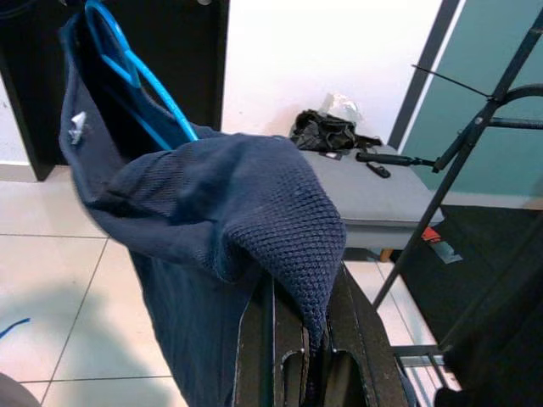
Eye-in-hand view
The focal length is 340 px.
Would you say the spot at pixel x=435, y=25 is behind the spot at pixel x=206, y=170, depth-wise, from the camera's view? Yep.
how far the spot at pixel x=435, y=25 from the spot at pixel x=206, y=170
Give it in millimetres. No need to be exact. 1502 mm.
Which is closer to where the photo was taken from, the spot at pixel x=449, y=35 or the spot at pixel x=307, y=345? The spot at pixel x=307, y=345.
